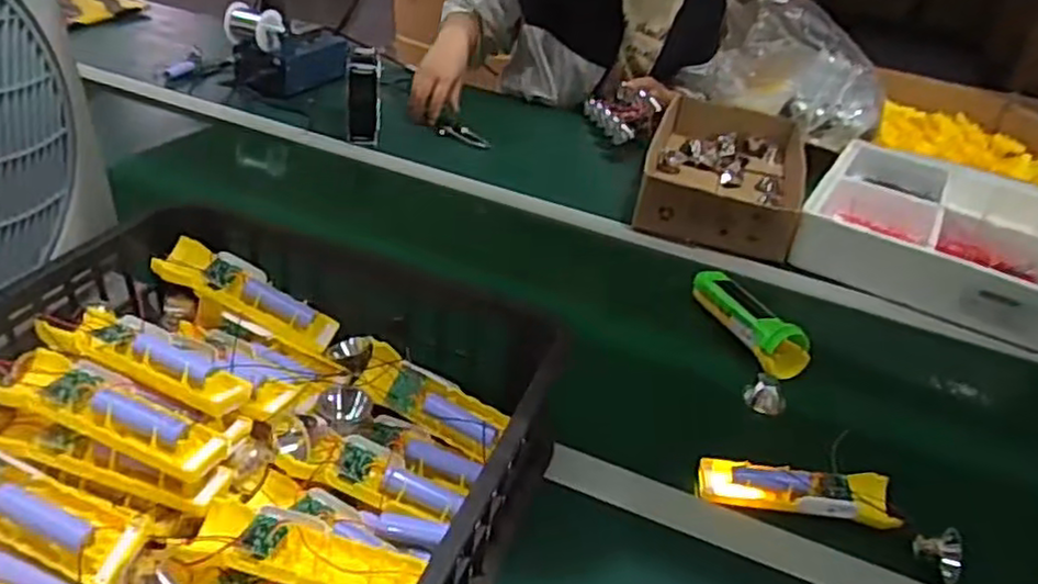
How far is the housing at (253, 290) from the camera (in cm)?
67.3
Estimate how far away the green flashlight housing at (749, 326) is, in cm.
85.1
